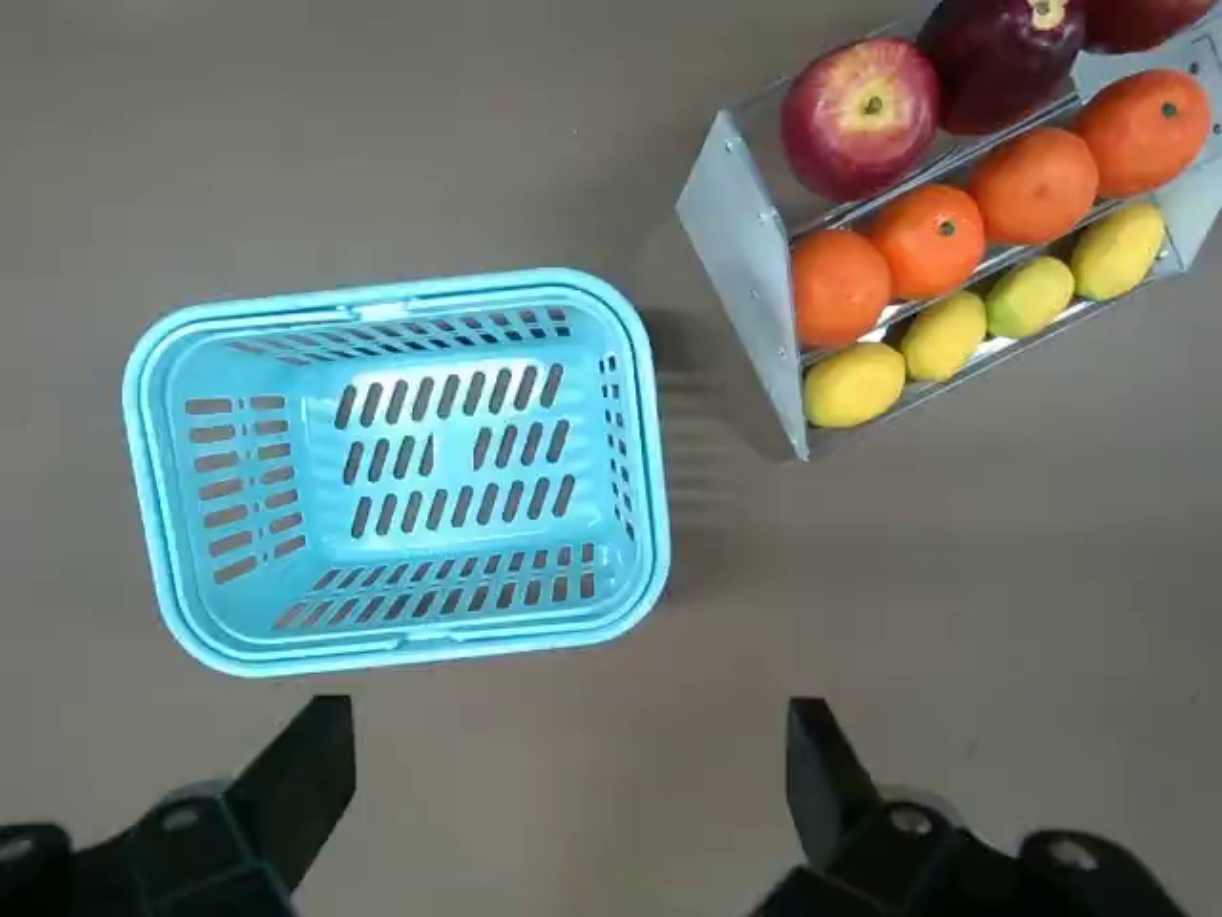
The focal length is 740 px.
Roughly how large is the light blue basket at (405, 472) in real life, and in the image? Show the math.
Physical size ~ 32.1 cm
Edges: (139, 499), (660, 447)
Size in the image = sqrt((660 - 139)**2 + (499 - 447)**2) = 524 px
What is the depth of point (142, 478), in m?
0.449
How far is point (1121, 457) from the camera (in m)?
0.642
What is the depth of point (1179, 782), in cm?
67.5
